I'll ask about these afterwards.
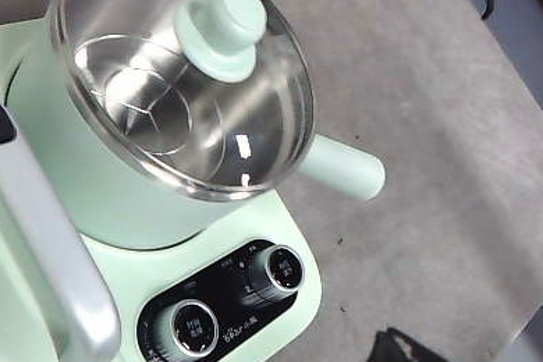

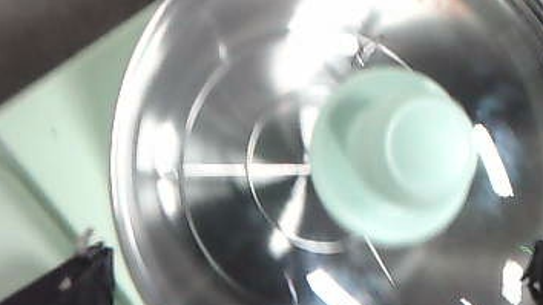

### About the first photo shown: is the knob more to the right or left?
Left.

